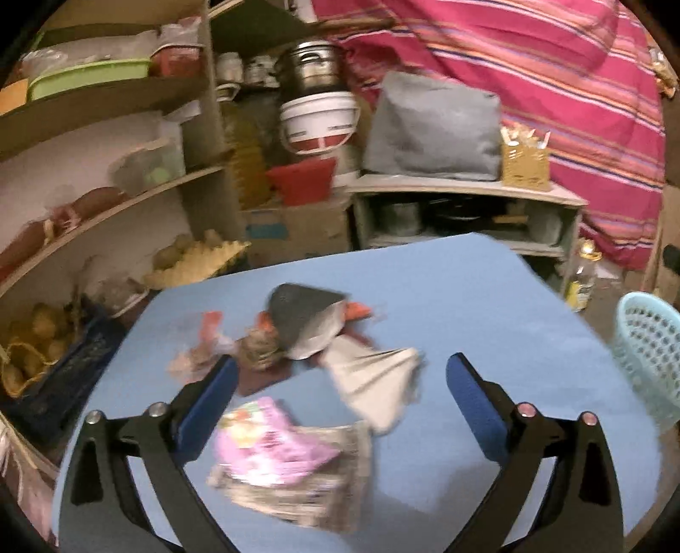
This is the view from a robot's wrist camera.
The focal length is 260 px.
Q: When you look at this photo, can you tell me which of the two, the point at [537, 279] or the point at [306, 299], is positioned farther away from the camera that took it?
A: point at [537, 279]
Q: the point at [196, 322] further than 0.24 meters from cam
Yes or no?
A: yes
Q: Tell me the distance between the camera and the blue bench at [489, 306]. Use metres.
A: 0.308
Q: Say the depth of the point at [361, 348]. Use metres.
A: 0.254
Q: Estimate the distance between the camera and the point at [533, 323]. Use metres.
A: 0.261
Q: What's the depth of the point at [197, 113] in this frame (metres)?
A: 0.603
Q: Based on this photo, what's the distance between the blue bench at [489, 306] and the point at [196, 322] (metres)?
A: 0.438
